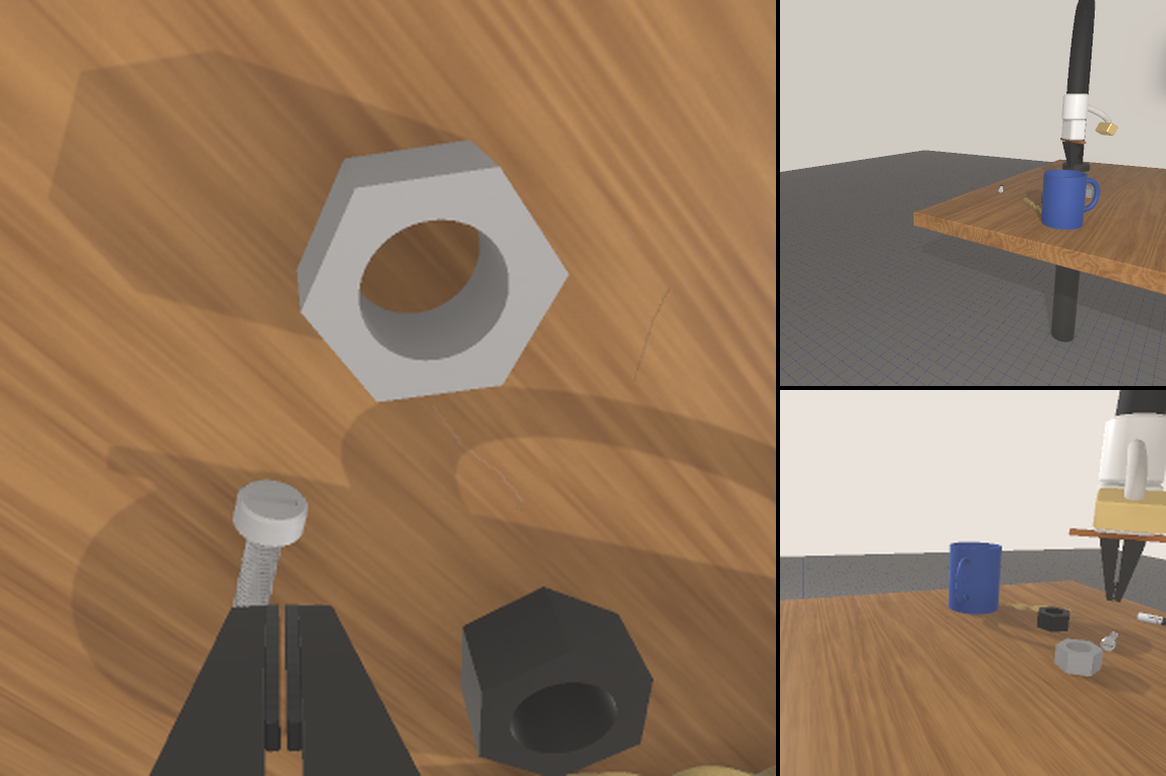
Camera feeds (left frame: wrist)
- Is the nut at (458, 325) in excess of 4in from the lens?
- Yes.
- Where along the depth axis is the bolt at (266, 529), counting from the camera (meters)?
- About 0.157m.
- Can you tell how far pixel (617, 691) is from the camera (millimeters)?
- About 185mm.
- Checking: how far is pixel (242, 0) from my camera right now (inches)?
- About 4.9in.
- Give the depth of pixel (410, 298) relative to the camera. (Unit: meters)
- About 0.154m.
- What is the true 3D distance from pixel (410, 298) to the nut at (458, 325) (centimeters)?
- About 1.3cm.
